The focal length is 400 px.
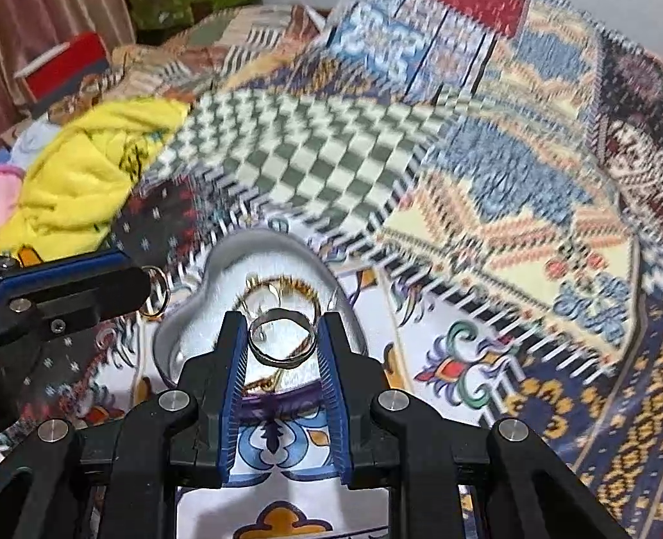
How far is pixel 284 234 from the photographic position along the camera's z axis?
215mm

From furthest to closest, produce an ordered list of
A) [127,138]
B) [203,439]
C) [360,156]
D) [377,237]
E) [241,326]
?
[127,138] > [360,156] > [377,237] > [241,326] > [203,439]

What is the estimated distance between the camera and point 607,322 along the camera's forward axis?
186 mm

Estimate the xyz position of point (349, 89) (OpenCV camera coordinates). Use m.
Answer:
(0.027, -0.222, 0.458)

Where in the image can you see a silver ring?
(281, 336)

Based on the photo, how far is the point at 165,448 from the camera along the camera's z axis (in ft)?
0.22

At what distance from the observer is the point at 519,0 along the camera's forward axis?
50.5cm

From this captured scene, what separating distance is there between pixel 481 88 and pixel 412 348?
0.40m

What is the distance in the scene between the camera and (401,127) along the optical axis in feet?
0.93

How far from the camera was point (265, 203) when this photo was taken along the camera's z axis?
0.877 ft

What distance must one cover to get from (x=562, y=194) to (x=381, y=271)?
0.465ft

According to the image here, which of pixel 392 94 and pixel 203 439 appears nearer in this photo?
pixel 203 439

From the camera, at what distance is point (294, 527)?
0.16m

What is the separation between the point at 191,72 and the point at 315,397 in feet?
2.78

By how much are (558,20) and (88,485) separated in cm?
76.0

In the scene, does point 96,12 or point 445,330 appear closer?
point 445,330

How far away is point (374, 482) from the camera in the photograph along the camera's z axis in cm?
7.4

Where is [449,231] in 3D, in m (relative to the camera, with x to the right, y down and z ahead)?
(0.072, -0.022, 0.232)
